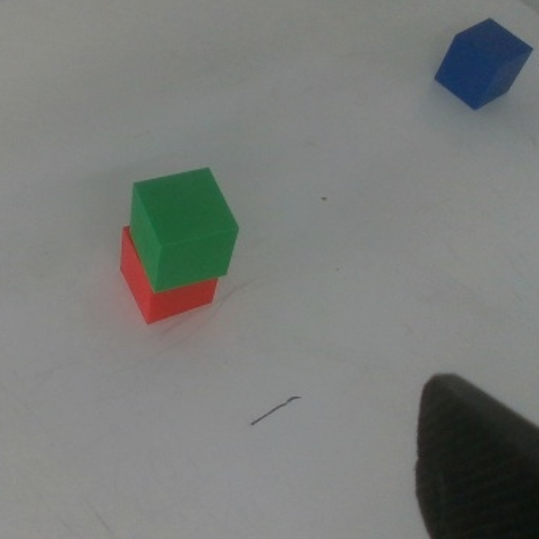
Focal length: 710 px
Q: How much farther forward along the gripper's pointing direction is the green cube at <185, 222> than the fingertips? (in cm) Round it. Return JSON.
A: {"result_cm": 30}
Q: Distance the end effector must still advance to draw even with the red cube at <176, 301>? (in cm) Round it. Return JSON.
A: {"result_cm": 34}
